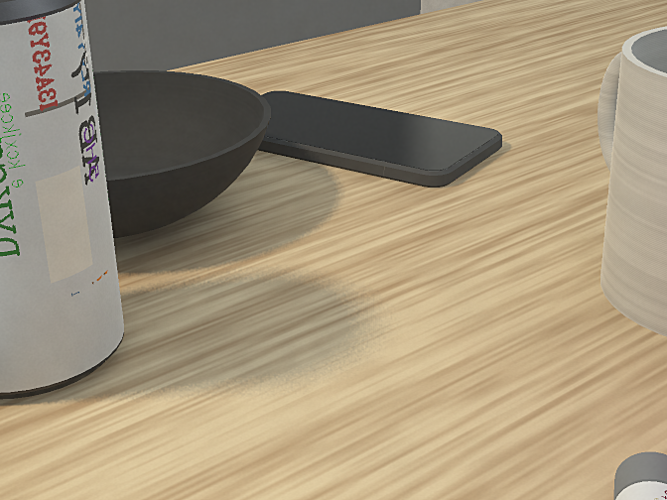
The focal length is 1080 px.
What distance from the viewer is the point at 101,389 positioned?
34.1cm

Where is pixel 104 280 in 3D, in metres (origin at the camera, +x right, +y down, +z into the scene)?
(-0.072, 0.010, 0.341)

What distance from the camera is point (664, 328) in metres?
0.36

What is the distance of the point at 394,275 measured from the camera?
40.8cm

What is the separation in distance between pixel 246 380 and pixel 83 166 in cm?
8.4

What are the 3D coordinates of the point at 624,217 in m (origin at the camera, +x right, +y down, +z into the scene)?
(0.099, -0.011, 0.365)

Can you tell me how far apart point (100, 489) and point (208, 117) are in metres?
0.24

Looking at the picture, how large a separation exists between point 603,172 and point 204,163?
19.6 centimetres

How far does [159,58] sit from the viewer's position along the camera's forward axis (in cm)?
92.8

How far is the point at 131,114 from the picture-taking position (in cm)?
51.7

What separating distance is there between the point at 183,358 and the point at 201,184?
0.280 feet

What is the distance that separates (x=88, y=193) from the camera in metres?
0.33

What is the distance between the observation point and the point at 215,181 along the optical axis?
0.42m

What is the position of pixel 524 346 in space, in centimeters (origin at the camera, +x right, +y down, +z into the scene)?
(6.4, 3.2, 35.8)

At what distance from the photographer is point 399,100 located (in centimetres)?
60.2

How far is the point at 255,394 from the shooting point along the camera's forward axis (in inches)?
13.23
